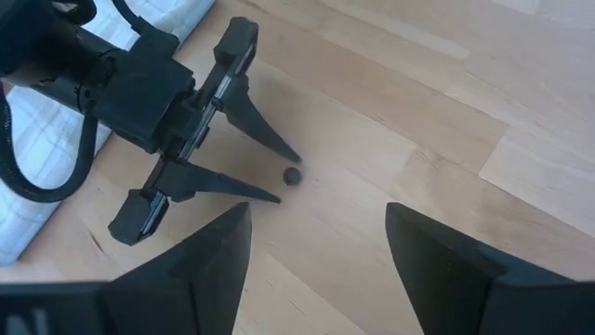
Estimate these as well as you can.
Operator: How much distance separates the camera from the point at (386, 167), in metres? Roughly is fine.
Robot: 0.24 metres
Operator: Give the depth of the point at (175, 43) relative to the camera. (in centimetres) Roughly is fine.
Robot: 18 centimetres
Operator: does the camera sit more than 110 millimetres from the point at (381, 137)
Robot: yep
